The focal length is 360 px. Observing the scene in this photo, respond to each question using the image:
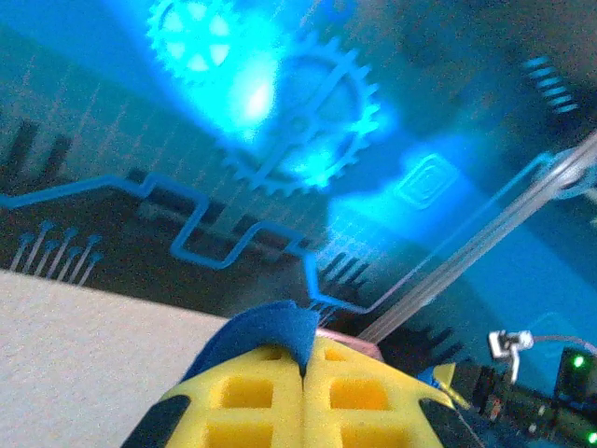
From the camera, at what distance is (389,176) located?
2.408ft

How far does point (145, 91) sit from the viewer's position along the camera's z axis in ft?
1.679

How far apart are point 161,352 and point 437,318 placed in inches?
26.97

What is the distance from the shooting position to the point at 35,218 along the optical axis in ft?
1.918

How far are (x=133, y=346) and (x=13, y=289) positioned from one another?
22.2cm

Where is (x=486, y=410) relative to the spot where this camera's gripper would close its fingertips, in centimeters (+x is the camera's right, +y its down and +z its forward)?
(24.5, 21.0, 37.7)

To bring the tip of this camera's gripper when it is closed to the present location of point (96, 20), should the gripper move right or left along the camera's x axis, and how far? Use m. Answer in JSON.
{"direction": "left", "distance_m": 0.251}

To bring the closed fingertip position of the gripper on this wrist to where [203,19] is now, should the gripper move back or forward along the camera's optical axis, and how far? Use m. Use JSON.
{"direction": "forward", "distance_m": 0.381}

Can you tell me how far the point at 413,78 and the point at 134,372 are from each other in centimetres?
70.5

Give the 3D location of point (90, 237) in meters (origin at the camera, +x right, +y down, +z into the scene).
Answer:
(-0.366, 0.025, 0.635)

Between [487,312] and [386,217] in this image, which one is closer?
[386,217]

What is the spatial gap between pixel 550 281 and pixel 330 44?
68.6cm

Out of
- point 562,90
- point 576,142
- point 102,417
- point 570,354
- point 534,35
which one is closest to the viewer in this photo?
point 570,354

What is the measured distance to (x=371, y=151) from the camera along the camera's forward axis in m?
0.685

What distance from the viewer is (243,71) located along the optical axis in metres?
0.531

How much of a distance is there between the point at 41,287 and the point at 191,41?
50.6cm

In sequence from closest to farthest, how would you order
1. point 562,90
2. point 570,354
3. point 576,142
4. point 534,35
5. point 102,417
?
point 570,354 < point 102,417 < point 534,35 < point 562,90 < point 576,142

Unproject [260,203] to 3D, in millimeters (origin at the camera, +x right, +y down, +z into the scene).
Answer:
(-72, -39, 693)

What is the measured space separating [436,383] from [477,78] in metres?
0.518

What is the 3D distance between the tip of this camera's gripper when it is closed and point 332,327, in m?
0.982

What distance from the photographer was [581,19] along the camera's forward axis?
0.618m

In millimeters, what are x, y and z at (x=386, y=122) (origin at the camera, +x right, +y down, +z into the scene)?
(159, -181, 652)

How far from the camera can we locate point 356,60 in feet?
1.853

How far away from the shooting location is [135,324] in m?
0.711

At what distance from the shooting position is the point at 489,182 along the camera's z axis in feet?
2.681

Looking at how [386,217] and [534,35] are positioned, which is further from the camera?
[386,217]

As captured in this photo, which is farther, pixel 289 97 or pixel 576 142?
pixel 576 142
